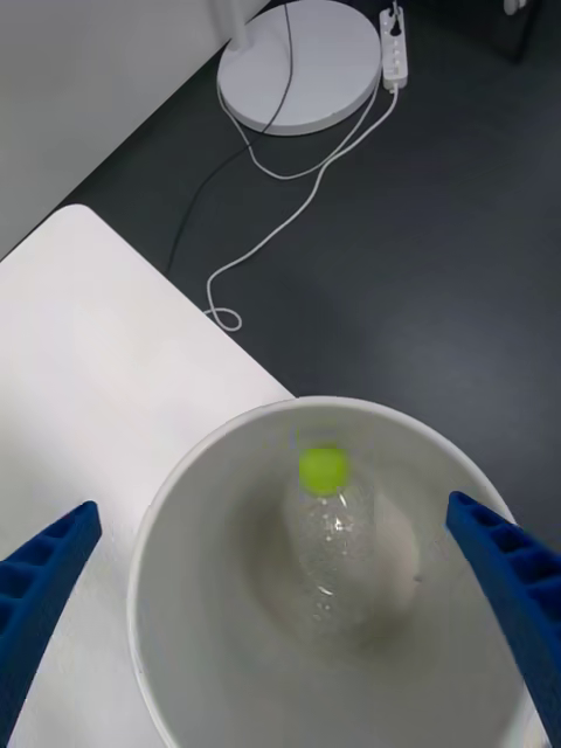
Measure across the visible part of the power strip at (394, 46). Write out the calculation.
Actual size ≈ 7.9 cm
Edge pixels: (381, 47), (406, 46)
Apparent size = √((406 - 381)² + (47 - 46)²) = 25 px
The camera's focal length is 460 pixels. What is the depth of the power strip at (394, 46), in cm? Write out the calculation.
Depth = focal length × actual size / apparent size = 460 × 7.9 / 25 = 145.4 cm
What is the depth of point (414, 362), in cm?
120.4
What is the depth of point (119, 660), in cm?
45.2
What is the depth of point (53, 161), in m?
1.45
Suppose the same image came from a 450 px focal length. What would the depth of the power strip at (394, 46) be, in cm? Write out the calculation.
Depth = focal length × actual size / apparent size = 450 × 7.9 / 25 = 142.2 cm
